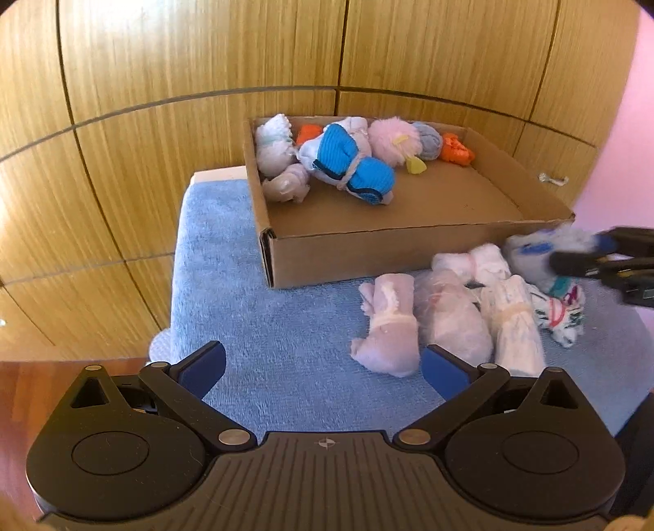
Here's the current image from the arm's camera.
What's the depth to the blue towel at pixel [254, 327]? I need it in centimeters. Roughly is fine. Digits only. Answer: 18
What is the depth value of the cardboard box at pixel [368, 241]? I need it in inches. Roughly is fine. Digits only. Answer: 7
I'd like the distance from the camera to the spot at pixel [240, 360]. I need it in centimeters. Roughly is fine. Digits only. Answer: 17
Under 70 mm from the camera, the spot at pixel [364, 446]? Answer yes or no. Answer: Yes.
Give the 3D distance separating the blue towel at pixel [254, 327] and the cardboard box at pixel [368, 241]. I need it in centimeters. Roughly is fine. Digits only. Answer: 9
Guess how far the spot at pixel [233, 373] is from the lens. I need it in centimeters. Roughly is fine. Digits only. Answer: 16
